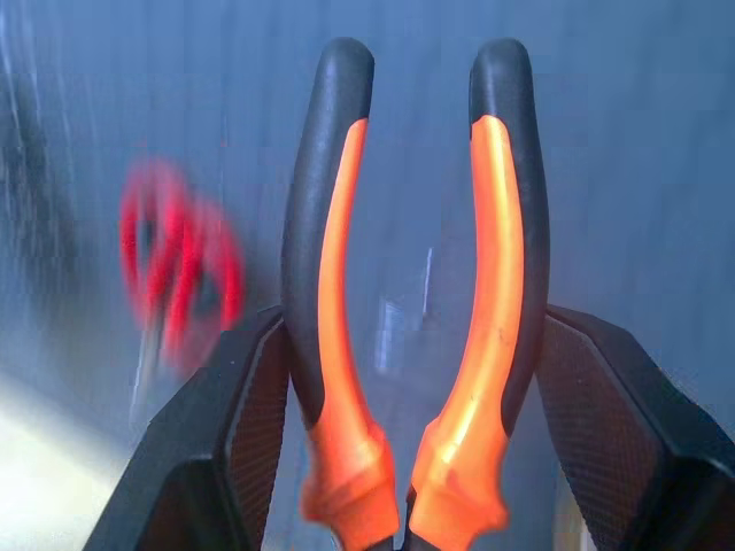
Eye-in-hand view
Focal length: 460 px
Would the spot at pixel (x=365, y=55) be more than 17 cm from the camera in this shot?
No
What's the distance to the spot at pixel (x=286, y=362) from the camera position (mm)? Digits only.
87
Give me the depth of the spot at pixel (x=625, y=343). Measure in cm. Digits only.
7.5
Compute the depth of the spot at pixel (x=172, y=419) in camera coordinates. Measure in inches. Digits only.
2.5
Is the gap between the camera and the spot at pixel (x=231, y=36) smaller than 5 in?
No
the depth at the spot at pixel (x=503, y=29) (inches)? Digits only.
6.3
